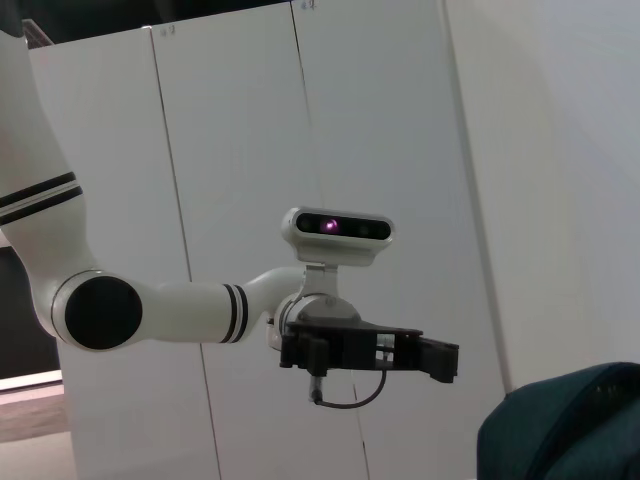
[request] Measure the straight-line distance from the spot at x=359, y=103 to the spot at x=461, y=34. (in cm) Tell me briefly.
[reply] Approximately 29 cm.
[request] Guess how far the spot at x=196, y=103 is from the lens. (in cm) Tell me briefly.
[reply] It's roughly 158 cm from the lens.
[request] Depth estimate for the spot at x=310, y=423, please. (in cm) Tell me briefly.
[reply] Maybe 154 cm.
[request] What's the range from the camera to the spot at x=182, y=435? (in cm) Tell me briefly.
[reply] About 158 cm.
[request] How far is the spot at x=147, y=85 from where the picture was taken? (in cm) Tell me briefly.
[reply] Roughly 160 cm from the viewpoint.
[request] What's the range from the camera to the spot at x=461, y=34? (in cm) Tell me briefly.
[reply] Approximately 143 cm.
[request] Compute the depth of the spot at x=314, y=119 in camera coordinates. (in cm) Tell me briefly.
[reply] The depth is 155 cm.
